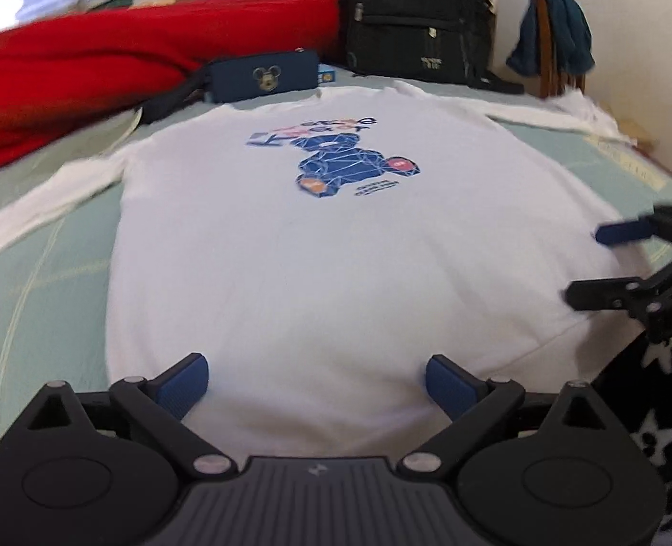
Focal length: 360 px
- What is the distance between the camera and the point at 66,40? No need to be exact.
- The camera is 476 millimeters from the point at 66,40.
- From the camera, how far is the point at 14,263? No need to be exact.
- Close to 203 millimeters.
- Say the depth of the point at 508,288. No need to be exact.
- Maybe 184 millimeters.
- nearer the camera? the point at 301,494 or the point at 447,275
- The point at 301,494.
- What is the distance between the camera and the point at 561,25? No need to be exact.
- 876 millimeters or so.
